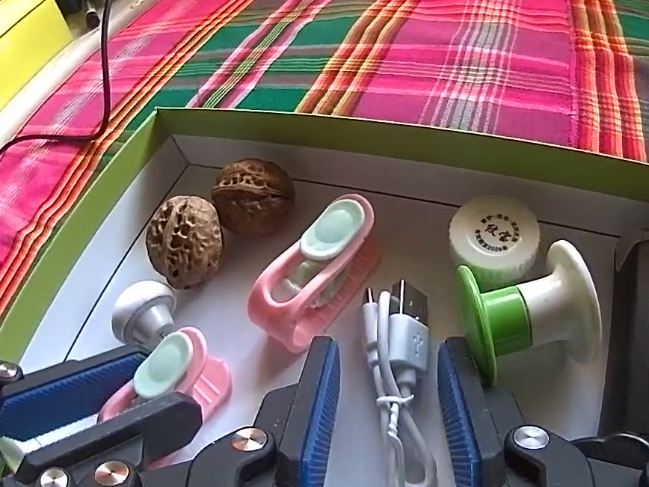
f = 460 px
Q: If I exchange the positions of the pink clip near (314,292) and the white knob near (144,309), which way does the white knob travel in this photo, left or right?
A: right
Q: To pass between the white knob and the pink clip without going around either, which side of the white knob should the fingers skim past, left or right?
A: right
